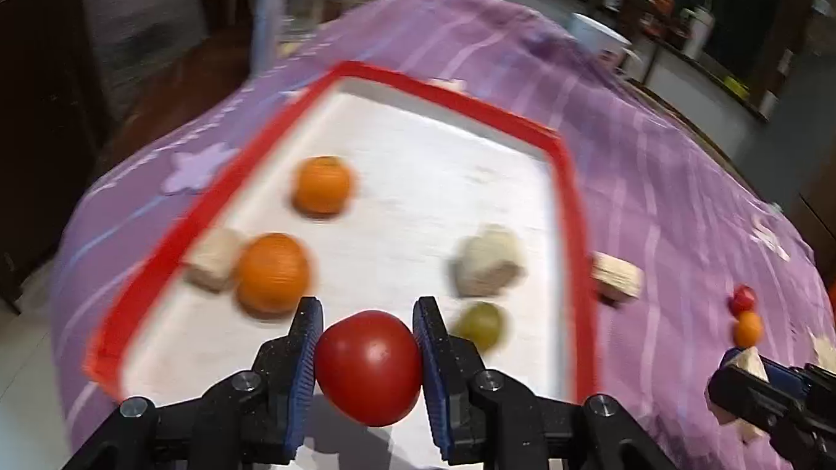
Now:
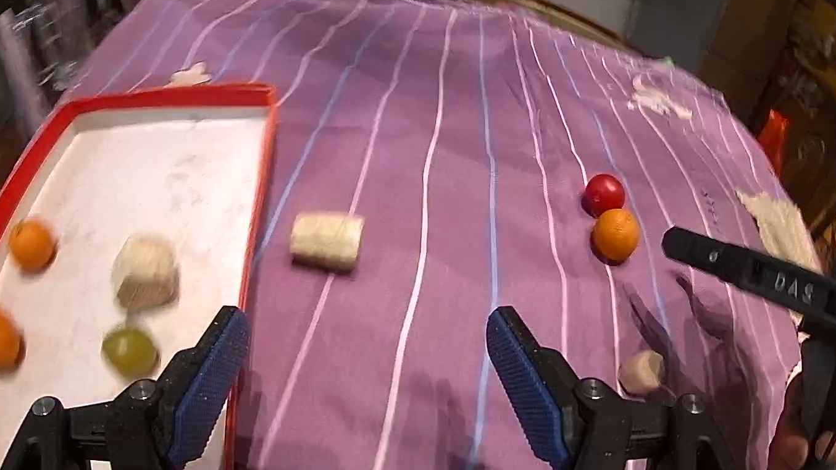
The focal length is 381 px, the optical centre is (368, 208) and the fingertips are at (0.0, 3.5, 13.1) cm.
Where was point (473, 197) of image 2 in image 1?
[673, 275]
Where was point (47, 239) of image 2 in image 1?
[347, 189]
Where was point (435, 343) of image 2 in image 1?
[665, 373]
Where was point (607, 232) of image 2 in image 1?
[746, 326]
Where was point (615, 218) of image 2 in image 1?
[751, 318]
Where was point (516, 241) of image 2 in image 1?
[697, 317]
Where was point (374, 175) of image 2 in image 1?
[623, 237]
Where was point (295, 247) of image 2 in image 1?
[601, 277]
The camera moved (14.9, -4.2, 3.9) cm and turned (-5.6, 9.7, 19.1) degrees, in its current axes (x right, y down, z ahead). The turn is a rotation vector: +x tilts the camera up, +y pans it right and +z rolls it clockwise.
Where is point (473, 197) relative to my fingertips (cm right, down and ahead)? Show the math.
In image 1: (673, 275)
Lens distortion: too large to triangulate
Depth by eye ≈ 24.4 cm
Right of the camera ≈ 6.9 cm
Down from the camera ≈ -0.7 cm
Offset = (right, down, depth) - fingertips = (6.9, -0.7, 24.4) - (0.0, 3.5, 13.1) = (6.9, -4.2, 11.3) cm
Would the fingertips close on that exact spot? no
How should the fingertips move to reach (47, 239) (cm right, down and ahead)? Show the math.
In image 1: (347, 189)
Lens distortion: too large to triangulate
Depth by eye ≈ 17.5 cm
Right of the camera ≈ -20.2 cm
Down from the camera ≈ 2.0 cm
Offset = (right, down, depth) - fingertips = (-20.2, 2.0, 17.5) - (0.0, 3.5, 13.1) = (-20.2, -1.5, 4.4) cm
Would the fingertips close on that exact spot? no
